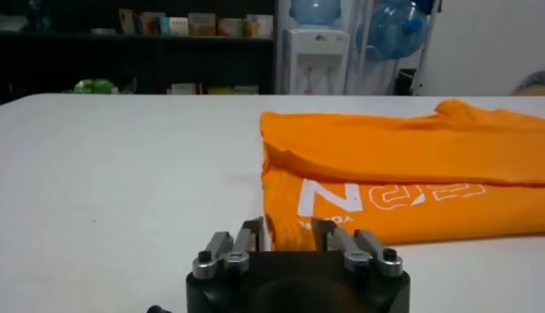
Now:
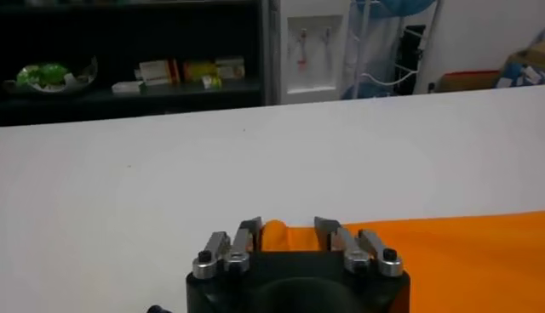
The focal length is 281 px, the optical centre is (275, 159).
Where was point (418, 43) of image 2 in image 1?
[410, 84]
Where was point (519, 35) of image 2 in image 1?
[502, 84]
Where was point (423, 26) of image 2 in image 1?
[414, 70]
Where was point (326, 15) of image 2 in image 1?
[329, 54]
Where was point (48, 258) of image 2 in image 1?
[145, 138]
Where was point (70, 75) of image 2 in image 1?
[115, 89]
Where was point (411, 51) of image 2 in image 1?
[405, 90]
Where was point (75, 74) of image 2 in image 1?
[119, 89]
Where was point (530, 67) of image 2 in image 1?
hidden
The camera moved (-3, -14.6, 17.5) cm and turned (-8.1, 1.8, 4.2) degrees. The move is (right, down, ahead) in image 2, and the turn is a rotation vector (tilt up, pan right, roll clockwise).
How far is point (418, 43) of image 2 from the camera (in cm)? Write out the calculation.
Match in image 1: (410, 84)
Lens distortion: small
Corrected for the turn = (410, 84) rotated by (8.1, -1.8, -4.2) degrees = (398, 31)
Shift in x = 398 - 418 = -20 px
Pixels from centre = 398 - 275 = 123 px
Depth = (focal length * move right - pixels from centre * move ahead) / shift = (281 * (-3) - 123 * 17.5) / (-20) = (-843 - 2152.5) / (-20) = -2995.5 / (-20) = 149.8 cm
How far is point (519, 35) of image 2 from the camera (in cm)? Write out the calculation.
Match in image 1: (502, 84)
Lens distortion: small
Corrected for the turn = (502, 84) rotated by (8.1, -1.8, -4.2) degrees = (492, 25)
Shift in x = 492 - 519 = -27 px
Pixels from centre = 492 - 275 = 217 px
Depth = (focal length * move right - pixels from centre * move ahead) / shift = (281 * (-3) - 217 * 17.5) / (-27) = (-843 - 3797.5) / (-27) = -4640.5 / (-27) = 171.9 cm
